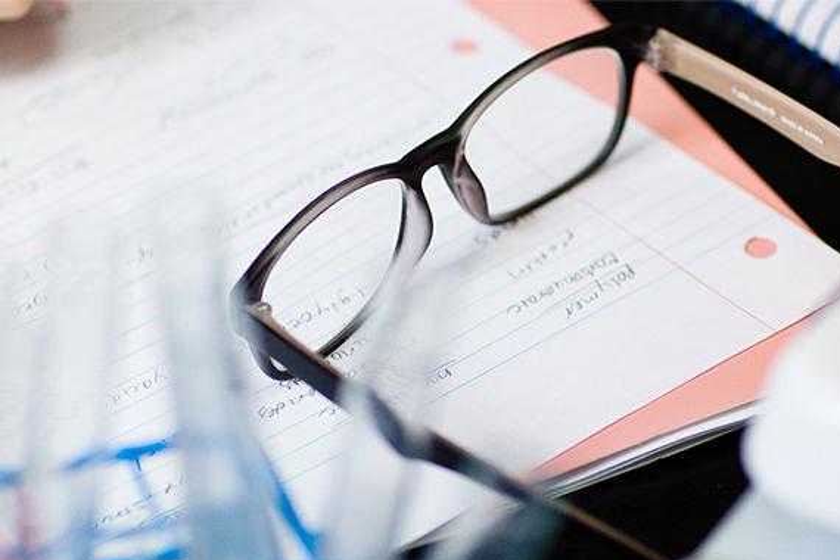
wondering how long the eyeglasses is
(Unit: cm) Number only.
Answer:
14.3
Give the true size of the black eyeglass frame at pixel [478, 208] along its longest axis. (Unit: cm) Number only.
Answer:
14.4
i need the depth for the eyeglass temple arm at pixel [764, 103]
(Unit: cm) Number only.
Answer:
51.6
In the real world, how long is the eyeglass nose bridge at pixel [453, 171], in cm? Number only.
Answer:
2.6
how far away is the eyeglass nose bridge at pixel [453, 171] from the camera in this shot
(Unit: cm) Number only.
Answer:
49.7
